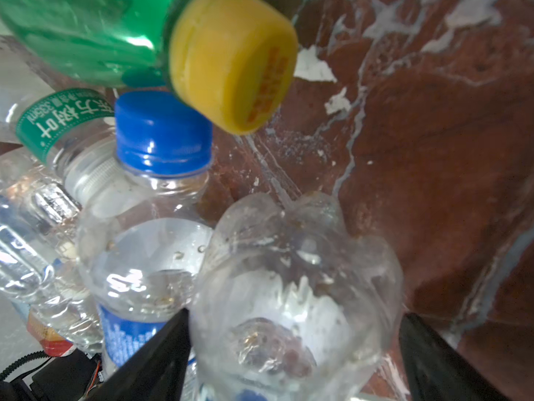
(1) If you cut the picture in two and binned the half without the blue cap @ [163, 132], which half, left or right, did you bin?
Solution: right
(2) Is nudging the blue-capped bottle @ [144, 233] to the right in the camera frame the way to close the gap between it and the gripper?
Solution: yes
(3) Moving the green bottle @ [136, 23] only sideways to close the gap with the yellow cap @ [232, 40], does it go right or left?
Solution: right
(4) Putting the yellow cap @ [232, 40] and the blue-capped bottle @ [144, 233] in a lunchbox without changing their sideways order in the image, on which side does the blue-capped bottle @ [144, 233] end up: right or left?
Solution: left
